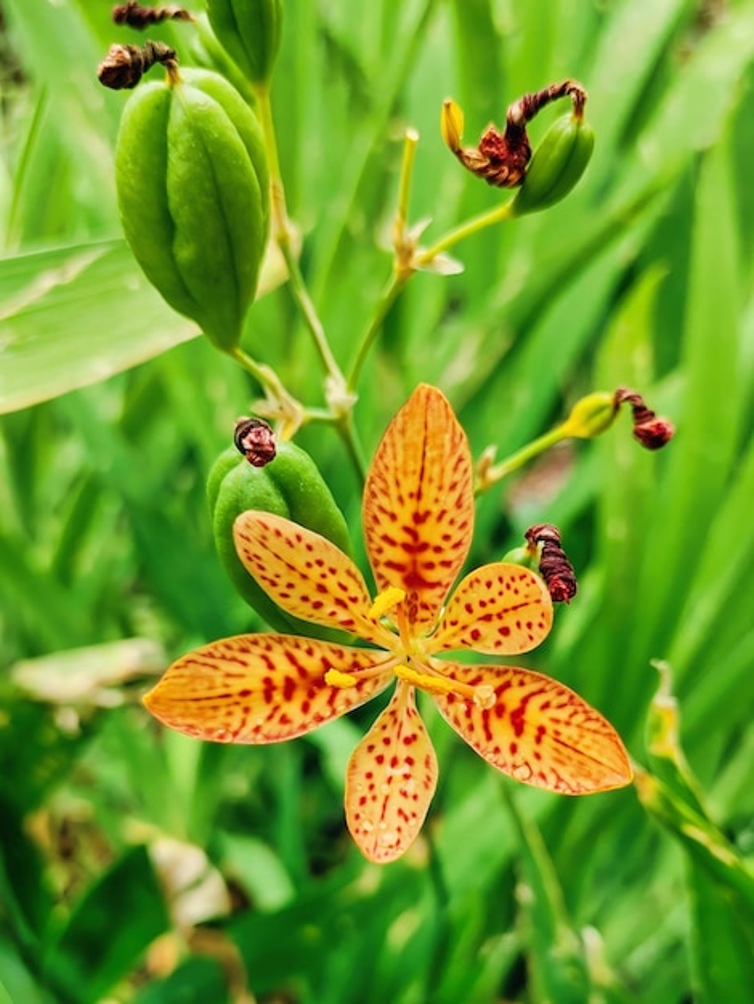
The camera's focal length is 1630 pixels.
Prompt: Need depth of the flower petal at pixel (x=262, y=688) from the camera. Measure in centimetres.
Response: It's 16.6 centimeters away.

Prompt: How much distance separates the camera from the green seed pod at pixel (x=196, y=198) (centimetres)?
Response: 16.4 centimeters or so.

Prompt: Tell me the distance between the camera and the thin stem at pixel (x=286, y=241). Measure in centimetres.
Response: Roughly 18.8 centimeters.

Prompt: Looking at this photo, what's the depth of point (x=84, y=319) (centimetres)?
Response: Around 19.1 centimeters.

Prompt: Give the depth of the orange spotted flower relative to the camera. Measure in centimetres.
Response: 17.8 centimeters from the camera.

